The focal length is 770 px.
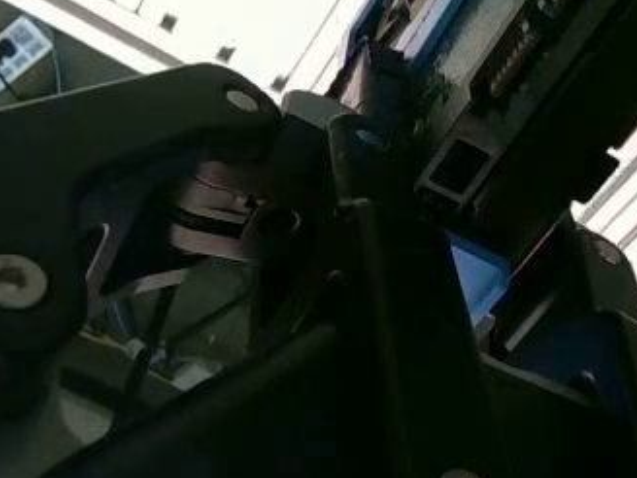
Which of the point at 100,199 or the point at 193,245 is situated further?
the point at 193,245

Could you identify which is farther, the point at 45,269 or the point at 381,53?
the point at 381,53

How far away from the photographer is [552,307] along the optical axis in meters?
0.124

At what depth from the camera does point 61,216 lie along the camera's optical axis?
8.3 centimetres

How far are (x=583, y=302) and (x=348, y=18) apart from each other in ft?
1.282

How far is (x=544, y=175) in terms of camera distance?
11.5cm

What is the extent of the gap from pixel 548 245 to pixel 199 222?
0.061 meters

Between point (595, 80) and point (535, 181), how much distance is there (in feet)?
0.061

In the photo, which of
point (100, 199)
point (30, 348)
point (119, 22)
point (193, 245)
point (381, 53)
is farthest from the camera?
point (119, 22)

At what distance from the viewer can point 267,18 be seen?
482 millimetres

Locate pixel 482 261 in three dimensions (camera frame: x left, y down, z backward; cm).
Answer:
(-2.6, 0.4, -12.2)

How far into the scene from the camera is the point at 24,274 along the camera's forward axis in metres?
0.076

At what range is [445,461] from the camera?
7.1 centimetres

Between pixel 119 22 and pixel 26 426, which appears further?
pixel 119 22

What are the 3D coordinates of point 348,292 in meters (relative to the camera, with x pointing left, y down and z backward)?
(-0.004, 0.006, -0.092)

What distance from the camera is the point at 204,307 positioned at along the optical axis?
165.5 centimetres

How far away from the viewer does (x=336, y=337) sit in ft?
0.291

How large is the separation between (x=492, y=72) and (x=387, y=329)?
0.048 m

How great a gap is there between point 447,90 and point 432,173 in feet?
0.049

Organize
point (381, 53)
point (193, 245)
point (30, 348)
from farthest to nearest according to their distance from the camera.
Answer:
point (381, 53) > point (193, 245) > point (30, 348)

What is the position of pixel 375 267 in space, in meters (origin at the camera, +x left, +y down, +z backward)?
(-0.007, 0.003, -0.090)

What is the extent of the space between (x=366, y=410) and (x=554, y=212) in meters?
0.056

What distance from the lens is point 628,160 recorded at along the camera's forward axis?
517mm
